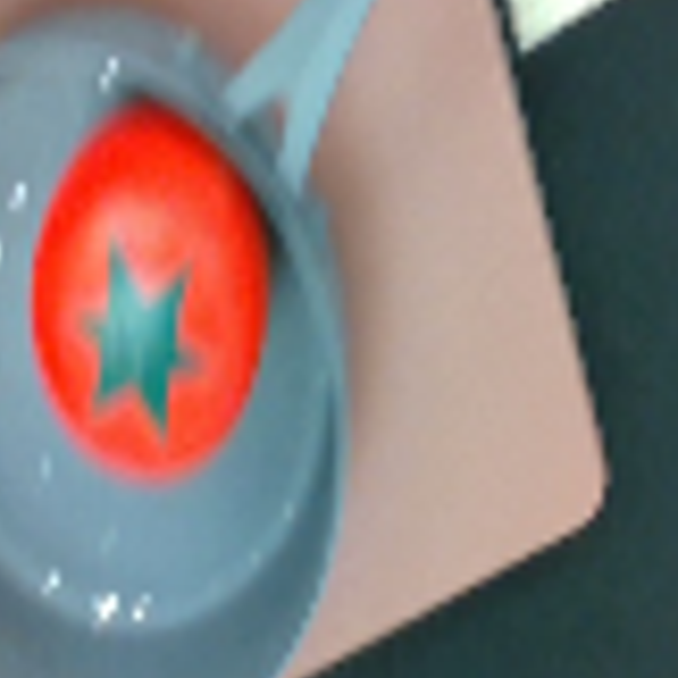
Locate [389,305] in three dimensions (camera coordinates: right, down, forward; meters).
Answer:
(0.013, -0.007, 0.269)

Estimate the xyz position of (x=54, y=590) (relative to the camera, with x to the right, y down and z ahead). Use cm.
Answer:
(-8.3, 5.5, 30.0)

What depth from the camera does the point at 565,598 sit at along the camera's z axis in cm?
30.3

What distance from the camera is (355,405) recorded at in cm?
27.8

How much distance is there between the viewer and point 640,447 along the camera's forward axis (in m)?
0.291

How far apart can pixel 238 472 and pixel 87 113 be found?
83 millimetres

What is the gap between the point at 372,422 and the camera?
0.913ft

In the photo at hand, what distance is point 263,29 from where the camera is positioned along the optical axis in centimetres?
25.9

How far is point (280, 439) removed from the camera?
279 millimetres

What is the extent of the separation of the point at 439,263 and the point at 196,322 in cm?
6.4

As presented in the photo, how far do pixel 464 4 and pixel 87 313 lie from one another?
0.109 metres

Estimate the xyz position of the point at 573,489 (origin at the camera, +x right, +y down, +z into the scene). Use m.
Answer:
(0.065, 0.031, 0.280)

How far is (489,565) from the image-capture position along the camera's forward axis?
289 mm

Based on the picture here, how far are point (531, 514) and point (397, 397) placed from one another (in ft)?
0.150

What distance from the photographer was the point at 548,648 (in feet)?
1.007

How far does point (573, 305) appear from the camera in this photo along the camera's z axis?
281 millimetres

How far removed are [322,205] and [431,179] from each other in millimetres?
28

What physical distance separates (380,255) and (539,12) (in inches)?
2.44
